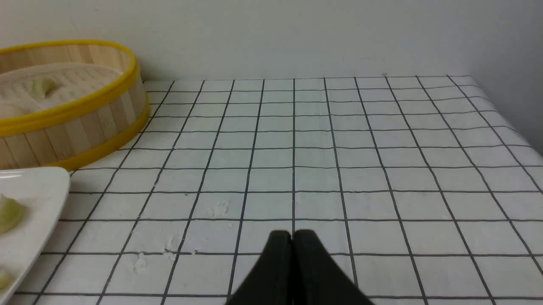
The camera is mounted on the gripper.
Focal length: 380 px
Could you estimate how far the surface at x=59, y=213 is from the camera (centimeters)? It's roughly 32.3 centimeters from the lens.
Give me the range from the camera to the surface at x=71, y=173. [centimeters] The surface at x=71, y=173 sits about 41.9 centimeters away.
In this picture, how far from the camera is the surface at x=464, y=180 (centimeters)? The surface at x=464, y=180 sits about 37.8 centimeters away.
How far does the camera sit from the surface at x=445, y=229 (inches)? Depth: 12.8 inches.
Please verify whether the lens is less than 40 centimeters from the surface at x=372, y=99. no
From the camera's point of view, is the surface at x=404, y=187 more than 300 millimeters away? yes
